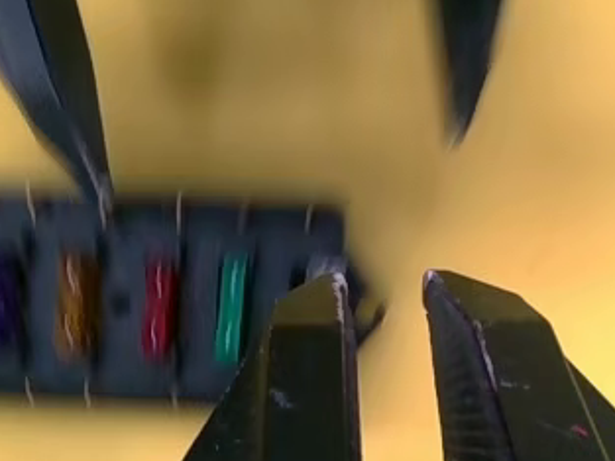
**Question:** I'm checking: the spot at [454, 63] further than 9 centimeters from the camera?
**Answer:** yes

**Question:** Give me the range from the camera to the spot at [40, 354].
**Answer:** 17.7 centimeters

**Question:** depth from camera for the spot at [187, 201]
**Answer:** 18.5 centimeters

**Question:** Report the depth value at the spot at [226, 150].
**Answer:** 19.9 centimeters

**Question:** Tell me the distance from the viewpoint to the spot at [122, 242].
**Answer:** 17.9 centimeters

